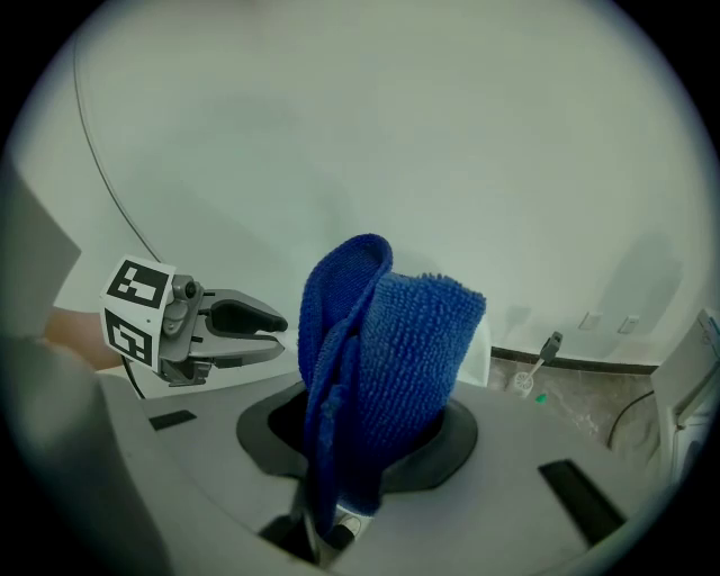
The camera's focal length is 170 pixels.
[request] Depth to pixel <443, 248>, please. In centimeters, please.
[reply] 60.0 cm
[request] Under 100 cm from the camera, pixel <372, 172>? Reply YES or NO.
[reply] YES
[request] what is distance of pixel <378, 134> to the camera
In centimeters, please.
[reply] 47.3 cm
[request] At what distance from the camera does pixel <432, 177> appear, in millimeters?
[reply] 480 mm
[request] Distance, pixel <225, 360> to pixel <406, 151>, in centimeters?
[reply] 68.3 cm
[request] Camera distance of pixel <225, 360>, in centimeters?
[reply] 13.6 cm
